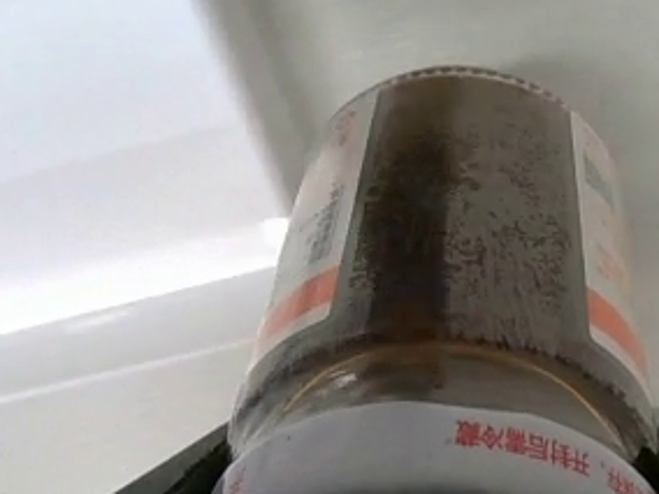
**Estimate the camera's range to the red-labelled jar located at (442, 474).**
About 0.096 m

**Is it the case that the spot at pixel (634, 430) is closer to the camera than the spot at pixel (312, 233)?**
Yes

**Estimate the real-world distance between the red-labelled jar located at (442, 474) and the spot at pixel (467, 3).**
About 0.156 m

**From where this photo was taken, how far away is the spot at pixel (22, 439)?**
About 0.314 m

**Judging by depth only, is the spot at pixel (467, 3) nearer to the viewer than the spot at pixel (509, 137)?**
No

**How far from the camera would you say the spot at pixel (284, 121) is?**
About 0.244 m

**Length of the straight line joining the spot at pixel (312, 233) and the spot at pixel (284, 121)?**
About 0.103 m

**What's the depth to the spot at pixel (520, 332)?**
About 0.117 m

